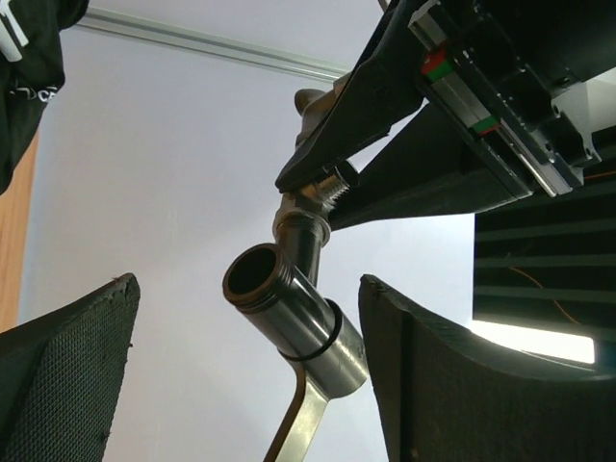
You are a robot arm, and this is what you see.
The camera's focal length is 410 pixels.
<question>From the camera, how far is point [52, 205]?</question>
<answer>64.5 centimetres</answer>
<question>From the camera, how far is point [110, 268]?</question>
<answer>67.7 centimetres</answer>
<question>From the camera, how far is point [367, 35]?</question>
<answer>87.9 centimetres</answer>
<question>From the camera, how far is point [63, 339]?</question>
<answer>9.0 centimetres</answer>
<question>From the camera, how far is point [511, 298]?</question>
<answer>225.4 centimetres</answer>
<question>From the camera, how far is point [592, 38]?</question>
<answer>12.3 centimetres</answer>
